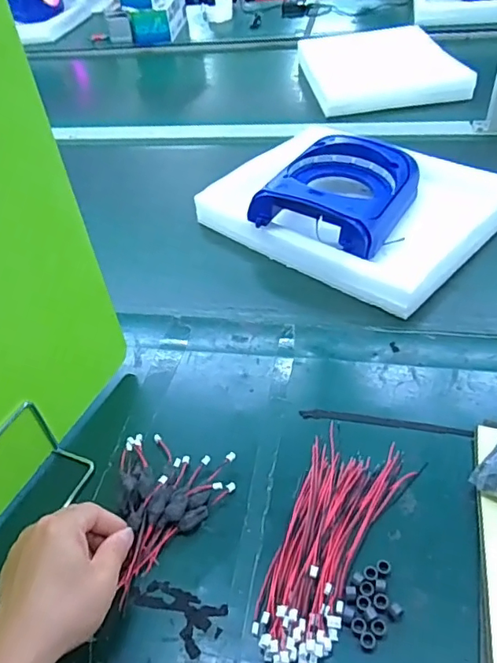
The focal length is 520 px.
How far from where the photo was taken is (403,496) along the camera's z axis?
0.421m

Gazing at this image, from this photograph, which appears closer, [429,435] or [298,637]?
[298,637]

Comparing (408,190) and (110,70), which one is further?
(110,70)

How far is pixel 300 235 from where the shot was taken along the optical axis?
2.116 ft

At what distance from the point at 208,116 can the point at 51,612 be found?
138.4cm

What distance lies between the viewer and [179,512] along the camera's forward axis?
1.363 feet

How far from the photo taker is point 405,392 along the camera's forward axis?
50.2cm

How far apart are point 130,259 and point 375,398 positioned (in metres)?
0.414

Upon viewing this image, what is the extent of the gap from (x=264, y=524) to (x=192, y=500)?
0.202ft

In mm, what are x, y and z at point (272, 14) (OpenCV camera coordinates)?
(64, -839, 1374)

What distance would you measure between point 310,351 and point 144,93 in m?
1.158

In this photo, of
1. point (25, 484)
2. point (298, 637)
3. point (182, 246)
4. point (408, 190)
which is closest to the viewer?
point (298, 637)

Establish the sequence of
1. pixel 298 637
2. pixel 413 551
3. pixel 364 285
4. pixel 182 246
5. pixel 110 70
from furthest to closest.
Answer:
pixel 110 70 → pixel 182 246 → pixel 364 285 → pixel 413 551 → pixel 298 637

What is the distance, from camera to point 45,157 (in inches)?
14.81

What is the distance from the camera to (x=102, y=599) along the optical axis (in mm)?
346

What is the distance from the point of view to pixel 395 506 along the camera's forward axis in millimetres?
415

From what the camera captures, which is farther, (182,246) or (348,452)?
(182,246)

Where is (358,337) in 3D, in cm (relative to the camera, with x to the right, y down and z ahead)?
(12.0, 0.6, 56.2)

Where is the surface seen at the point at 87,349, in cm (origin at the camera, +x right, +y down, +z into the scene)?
(-15.0, 1.6, 48.4)

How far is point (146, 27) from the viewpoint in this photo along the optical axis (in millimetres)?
1286

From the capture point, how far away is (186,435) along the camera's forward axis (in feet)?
1.585

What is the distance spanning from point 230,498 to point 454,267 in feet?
1.239

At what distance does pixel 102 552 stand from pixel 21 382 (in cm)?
14.8
